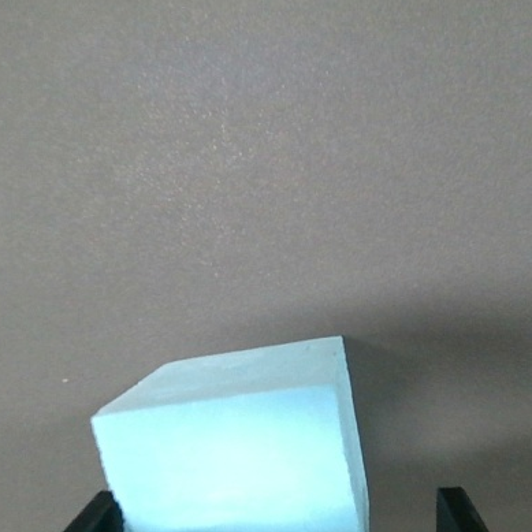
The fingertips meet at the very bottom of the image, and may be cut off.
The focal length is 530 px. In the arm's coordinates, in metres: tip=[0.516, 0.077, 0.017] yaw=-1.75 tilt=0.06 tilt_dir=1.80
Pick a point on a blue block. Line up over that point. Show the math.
Blue block: pixel (233, 453)
Where the gripper would land: (284, 523)
Error right in the picture ≈ -0.006 m
Error up in the picture ≈ 0.039 m
Picture right, in the arm's axes = (cos(yaw), sin(yaw)) = (cos(-1.75), sin(-1.75)) = (-0.178, -0.984)
Picture up, in the arm's axes = (-sin(yaw), cos(yaw)) = (0.984, -0.178)
Move = error right × picture right + error up × picture up = -0.006 × (-0.178, -0.984) + 0.039 × (0.984, -0.178) = (0.039, -0.001) m
Goal = tip + move = (0.516, 0.077) + (0.039, -0.001) = (0.555, 0.076) m
Length of the move = √(0.039² + (-0.001)²) = 0.039 m
Lined up already (within 0.02 m)? 0.039 ≥ 0.02, so no
